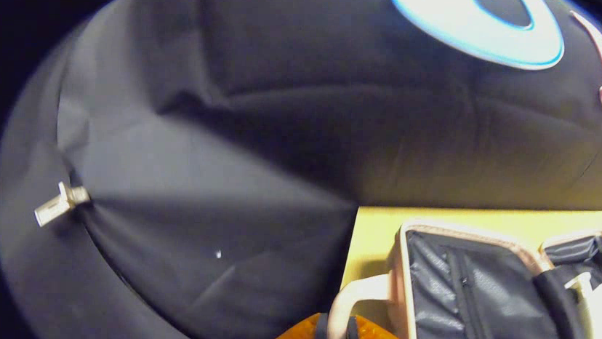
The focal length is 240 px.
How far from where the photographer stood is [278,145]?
365 millimetres

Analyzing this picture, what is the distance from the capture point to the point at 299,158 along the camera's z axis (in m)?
0.380

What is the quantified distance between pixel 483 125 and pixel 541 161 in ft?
0.521

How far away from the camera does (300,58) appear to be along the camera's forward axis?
10.28 inches

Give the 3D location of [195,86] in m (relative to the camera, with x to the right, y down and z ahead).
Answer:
(-0.157, -0.142, 0.302)

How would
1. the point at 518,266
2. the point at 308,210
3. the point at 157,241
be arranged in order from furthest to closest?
the point at 308,210, the point at 157,241, the point at 518,266

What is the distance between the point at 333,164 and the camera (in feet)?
1.248

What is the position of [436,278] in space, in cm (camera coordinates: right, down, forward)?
(13.1, 11.9, 18.0)

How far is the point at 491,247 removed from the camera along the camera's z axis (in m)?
0.215

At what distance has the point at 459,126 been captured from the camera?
27.0 centimetres

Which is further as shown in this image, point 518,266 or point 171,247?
point 171,247

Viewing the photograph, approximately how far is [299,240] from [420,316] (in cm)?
33.8

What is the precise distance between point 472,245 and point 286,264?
354 millimetres

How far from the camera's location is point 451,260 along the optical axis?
19.8 centimetres

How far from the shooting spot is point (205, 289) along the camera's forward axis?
1.168ft

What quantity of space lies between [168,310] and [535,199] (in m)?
0.740

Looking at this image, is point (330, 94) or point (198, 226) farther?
point (198, 226)

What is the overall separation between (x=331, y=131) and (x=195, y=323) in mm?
428

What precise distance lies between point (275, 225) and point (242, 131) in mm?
207

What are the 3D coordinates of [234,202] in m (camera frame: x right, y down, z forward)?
(-0.113, 0.059, 0.384)

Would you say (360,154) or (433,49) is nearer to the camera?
(433,49)

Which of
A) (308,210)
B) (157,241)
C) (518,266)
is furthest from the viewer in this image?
(308,210)

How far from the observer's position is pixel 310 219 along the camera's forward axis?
451 millimetres
